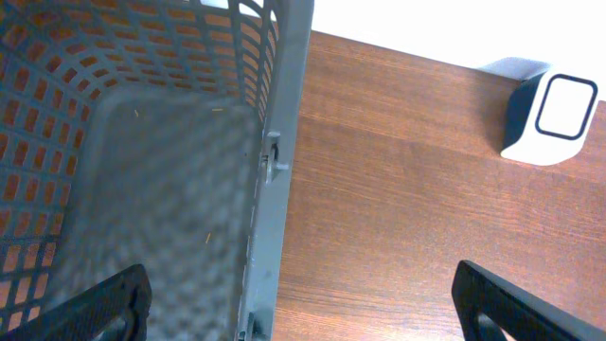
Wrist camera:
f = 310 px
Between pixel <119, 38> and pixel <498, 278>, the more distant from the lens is pixel <119, 38>.
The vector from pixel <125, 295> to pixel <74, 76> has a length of 0.394 m.
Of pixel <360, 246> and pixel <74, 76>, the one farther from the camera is pixel <360, 246>.
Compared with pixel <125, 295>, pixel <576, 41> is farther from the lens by 0.338 m.
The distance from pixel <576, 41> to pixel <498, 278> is 0.515 m.
